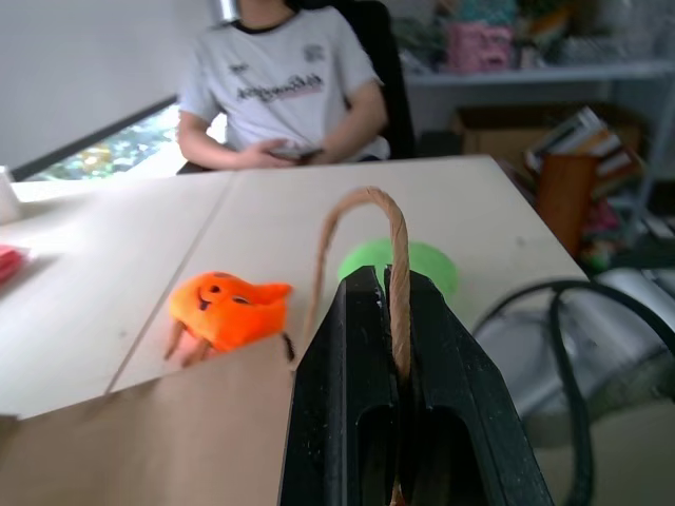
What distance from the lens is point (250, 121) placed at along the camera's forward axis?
100.6cm

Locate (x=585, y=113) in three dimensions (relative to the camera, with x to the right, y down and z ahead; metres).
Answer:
(0.723, -0.414, 1.196)

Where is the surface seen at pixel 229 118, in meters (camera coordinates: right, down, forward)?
(-0.271, -0.341, 1.031)

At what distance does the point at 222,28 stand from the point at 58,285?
82.6 cm

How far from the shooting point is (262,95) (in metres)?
0.981

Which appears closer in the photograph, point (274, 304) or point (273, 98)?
point (274, 304)

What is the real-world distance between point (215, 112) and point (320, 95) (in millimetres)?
275

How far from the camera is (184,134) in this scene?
0.995m

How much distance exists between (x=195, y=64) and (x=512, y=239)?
0.901 m

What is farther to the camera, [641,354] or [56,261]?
[56,261]

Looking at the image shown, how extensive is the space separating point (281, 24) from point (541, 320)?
98.5cm

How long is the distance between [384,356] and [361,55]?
1.055 m

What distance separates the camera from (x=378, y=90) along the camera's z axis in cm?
98.8

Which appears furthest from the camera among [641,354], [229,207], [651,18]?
[651,18]

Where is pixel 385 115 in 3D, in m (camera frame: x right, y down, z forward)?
(0.112, -0.330, 0.978)

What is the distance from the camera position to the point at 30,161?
2.940 feet

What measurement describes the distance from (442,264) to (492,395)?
0.959ft

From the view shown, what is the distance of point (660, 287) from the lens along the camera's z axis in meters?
0.216

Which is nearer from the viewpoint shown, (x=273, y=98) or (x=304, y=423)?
(x=304, y=423)

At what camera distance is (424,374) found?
60 millimetres

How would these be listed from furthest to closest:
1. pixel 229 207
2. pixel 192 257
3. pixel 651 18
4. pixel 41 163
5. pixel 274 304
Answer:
pixel 651 18 → pixel 41 163 → pixel 229 207 → pixel 192 257 → pixel 274 304

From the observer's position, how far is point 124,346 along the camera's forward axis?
336mm

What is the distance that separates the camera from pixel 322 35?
0.969m
